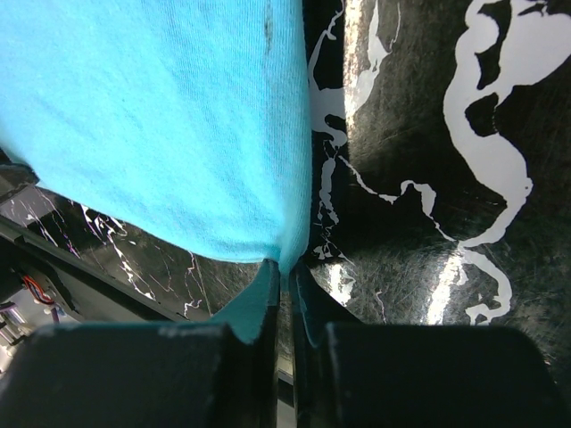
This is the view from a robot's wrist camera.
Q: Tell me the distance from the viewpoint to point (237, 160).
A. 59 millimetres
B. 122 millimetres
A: B
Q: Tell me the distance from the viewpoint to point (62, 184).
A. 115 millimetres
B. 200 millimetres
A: B
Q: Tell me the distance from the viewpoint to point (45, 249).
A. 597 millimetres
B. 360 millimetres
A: B
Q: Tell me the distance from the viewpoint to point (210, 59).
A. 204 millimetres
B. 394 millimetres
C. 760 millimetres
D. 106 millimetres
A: D
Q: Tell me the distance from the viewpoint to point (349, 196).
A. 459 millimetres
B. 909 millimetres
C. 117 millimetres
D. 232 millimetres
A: C
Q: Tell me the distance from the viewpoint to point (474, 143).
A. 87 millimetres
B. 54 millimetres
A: A
